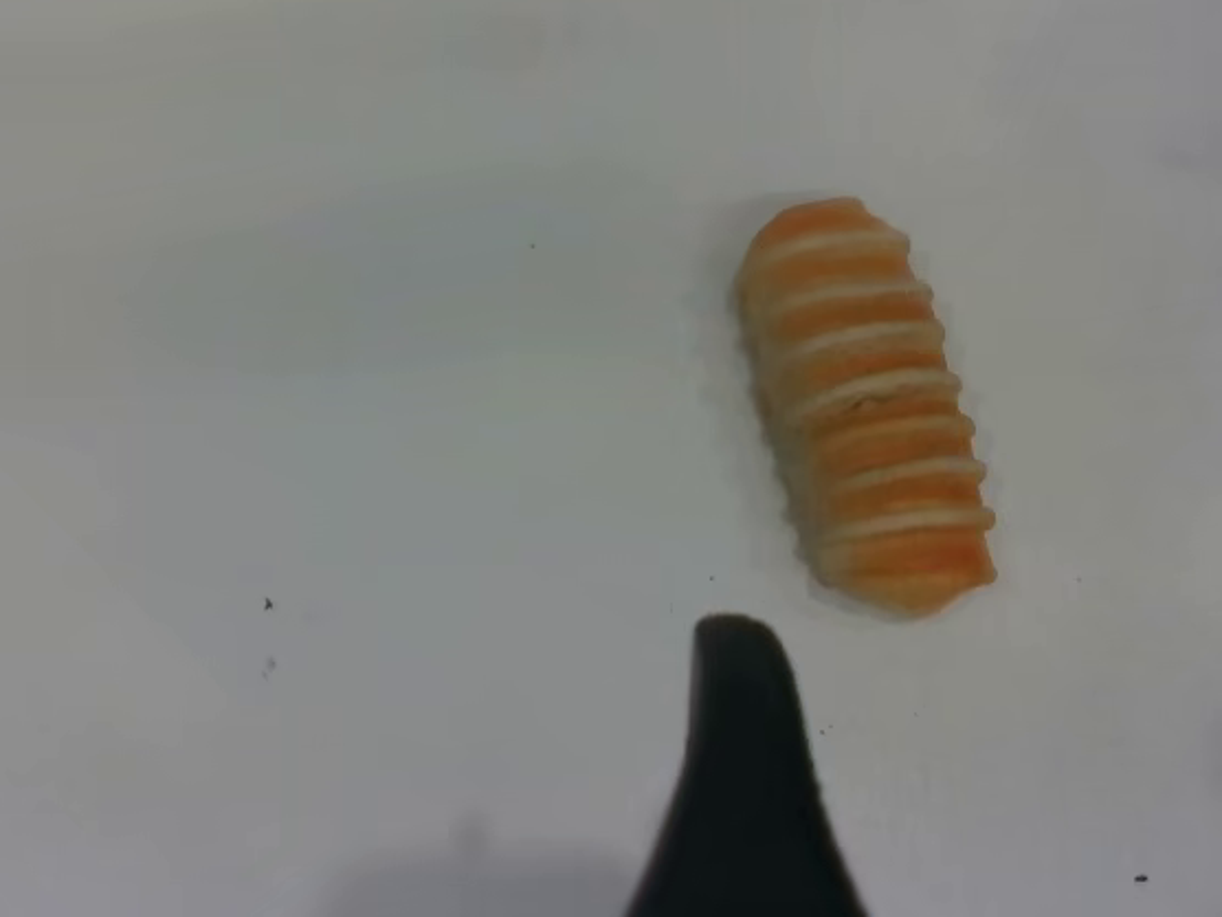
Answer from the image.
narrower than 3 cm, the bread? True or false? false
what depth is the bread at 44.2 cm
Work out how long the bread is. 14.7 cm
